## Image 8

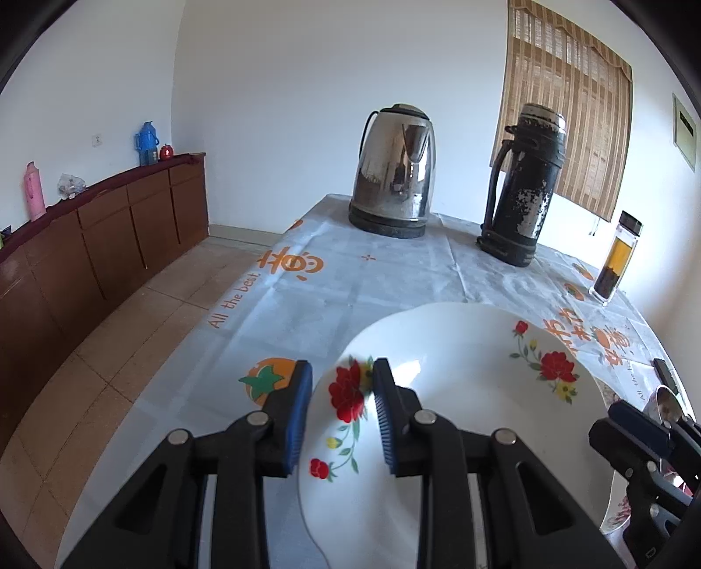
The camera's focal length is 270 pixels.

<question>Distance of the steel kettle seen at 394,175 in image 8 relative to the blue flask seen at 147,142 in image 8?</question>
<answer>214.4 cm.</answer>
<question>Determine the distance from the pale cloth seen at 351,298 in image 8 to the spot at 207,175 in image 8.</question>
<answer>221.4 cm.</answer>
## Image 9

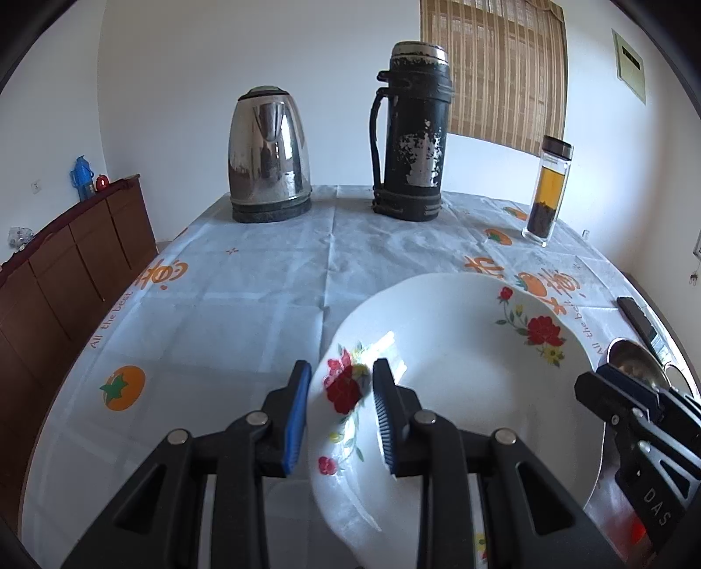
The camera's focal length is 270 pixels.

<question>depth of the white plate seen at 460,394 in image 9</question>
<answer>13.6 cm.</answer>
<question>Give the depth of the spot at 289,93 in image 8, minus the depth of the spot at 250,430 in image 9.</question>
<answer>132.1 cm.</answer>
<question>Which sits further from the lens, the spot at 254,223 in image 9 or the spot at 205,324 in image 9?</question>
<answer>The spot at 254,223 in image 9.</answer>
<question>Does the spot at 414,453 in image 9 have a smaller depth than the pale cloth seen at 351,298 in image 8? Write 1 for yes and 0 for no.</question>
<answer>1</answer>
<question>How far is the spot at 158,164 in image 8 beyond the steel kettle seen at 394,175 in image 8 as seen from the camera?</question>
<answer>98.3 cm.</answer>
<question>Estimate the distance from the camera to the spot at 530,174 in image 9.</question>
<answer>144.5 cm.</answer>
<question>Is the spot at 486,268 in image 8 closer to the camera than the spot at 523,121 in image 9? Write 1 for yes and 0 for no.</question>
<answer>1</answer>
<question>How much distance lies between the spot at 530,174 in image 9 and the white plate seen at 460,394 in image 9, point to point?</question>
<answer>209.2 cm.</answer>
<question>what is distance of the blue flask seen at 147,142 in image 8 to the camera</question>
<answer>140.6 cm.</answer>
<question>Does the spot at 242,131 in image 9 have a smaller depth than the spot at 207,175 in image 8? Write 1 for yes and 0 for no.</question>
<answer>1</answer>
